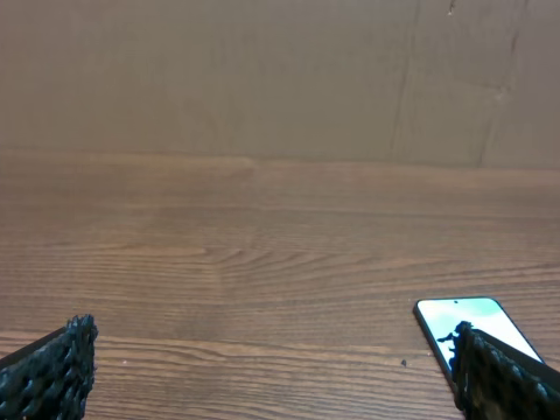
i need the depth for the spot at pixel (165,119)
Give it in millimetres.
I'd estimate 588 mm.
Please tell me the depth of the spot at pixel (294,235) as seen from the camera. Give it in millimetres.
420 mm.
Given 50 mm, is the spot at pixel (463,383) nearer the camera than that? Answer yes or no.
no
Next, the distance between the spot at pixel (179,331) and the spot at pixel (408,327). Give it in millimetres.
Approximately 187 mm.
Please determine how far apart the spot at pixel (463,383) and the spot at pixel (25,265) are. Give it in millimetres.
About 401 mm apart.
